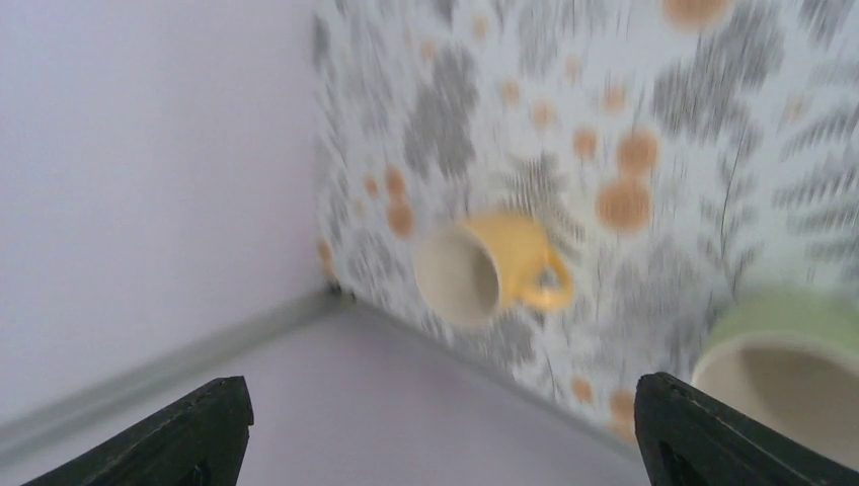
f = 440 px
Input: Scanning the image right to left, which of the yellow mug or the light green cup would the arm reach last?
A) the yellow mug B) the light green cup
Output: A
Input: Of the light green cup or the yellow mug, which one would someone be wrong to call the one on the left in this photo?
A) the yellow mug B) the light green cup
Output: B
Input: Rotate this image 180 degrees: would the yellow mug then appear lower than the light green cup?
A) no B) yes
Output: B
